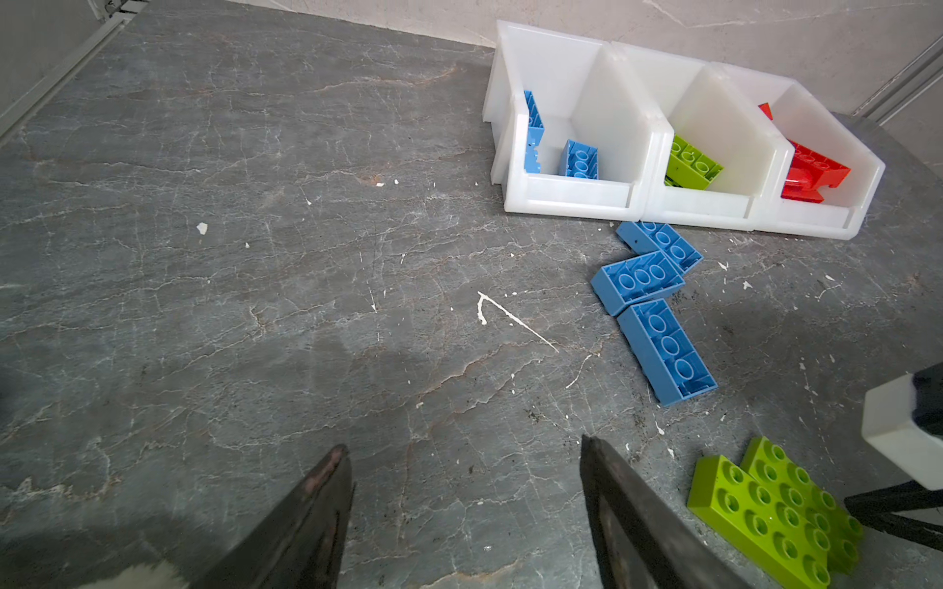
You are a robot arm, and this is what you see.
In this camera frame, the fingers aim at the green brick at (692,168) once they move up.
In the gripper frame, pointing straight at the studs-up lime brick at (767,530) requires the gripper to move down.
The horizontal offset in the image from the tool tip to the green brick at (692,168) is 222 mm right.
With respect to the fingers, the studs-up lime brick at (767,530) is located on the right.
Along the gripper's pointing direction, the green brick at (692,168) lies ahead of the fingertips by 272 mm.
